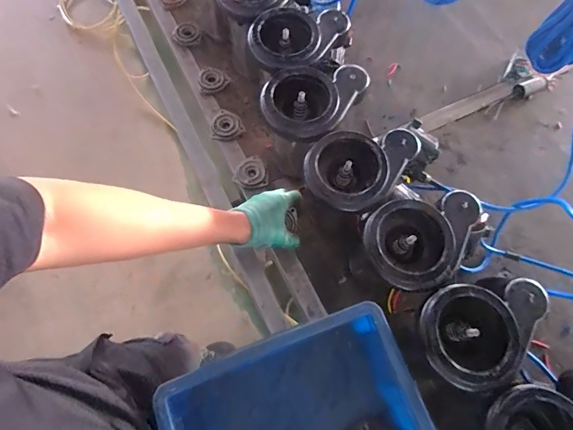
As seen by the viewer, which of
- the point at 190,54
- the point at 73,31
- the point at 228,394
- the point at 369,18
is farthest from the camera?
the point at 73,31

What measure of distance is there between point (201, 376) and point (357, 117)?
56.2cm

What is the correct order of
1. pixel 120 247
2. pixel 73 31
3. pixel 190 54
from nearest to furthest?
pixel 120 247, pixel 190 54, pixel 73 31

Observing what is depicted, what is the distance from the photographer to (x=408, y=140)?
499 mm

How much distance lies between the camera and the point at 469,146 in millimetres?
722

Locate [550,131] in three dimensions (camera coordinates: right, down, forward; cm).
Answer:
(55.3, -17.5, 73.9)

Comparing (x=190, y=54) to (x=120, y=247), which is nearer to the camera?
(x=120, y=247)

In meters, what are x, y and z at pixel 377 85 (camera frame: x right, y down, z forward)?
(0.198, -0.280, 0.765)

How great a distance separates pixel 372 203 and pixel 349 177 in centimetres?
6.1

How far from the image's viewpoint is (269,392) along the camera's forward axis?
1.760ft

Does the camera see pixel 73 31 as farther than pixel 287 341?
Yes

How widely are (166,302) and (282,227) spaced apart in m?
0.981

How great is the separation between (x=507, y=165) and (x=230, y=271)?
93.1 centimetres

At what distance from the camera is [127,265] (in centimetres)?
135.1

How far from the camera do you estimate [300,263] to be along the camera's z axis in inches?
24.89

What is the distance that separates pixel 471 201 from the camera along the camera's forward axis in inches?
18.62

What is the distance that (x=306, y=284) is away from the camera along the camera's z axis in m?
0.617

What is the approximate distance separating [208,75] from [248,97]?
99 mm

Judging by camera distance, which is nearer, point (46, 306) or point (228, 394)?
point (228, 394)

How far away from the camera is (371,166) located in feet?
1.747

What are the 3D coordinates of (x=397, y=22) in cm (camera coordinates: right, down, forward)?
(27.3, -47.3, 86.9)

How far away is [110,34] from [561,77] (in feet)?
6.019

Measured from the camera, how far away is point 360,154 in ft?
1.734
